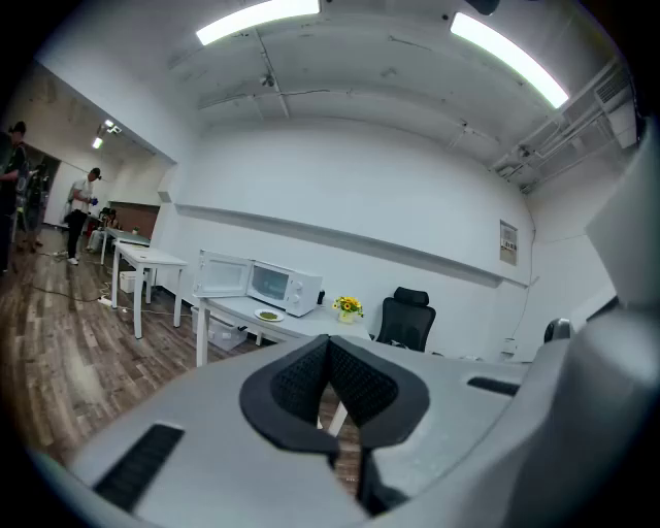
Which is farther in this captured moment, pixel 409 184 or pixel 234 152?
pixel 234 152

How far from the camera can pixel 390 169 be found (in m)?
1.57

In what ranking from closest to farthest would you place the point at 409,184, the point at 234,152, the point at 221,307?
the point at 221,307
the point at 409,184
the point at 234,152

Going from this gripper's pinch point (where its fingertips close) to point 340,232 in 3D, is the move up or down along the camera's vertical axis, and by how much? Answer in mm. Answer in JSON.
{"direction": "up", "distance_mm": 368}

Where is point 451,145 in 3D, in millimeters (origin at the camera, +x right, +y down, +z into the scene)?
(1677, -1602, 1509)

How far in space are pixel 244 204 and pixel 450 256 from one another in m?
2.45

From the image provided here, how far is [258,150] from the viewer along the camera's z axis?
68.52 inches

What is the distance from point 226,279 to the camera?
2.685ft

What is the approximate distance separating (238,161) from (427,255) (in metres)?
2.69

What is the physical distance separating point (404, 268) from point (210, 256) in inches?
67.47

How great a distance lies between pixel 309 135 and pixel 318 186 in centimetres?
81.3

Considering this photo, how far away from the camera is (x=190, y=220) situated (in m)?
1.93

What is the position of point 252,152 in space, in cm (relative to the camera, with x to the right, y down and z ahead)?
(-105.2, -151.4, 174.8)

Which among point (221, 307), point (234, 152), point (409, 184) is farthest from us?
point (234, 152)

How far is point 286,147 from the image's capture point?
1.70 meters

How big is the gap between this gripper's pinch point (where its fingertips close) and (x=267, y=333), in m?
0.73

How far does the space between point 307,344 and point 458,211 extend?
7.128 ft

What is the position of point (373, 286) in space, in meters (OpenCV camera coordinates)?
(0.483, 0.258, 1.632)

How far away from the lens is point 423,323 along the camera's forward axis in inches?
51.13

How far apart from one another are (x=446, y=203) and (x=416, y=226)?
523mm

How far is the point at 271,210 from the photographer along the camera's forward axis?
1.66 meters

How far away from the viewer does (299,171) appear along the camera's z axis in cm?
165.7

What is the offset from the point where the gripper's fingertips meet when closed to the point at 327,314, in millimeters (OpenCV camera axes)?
(-19, 320, 977)

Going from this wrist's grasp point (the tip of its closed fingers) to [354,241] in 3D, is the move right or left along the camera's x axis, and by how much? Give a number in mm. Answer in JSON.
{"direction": "right", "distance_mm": 269}

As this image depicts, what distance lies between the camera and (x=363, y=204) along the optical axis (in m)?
1.57

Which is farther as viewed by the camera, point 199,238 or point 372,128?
point 199,238

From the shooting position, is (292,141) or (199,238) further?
(199,238)
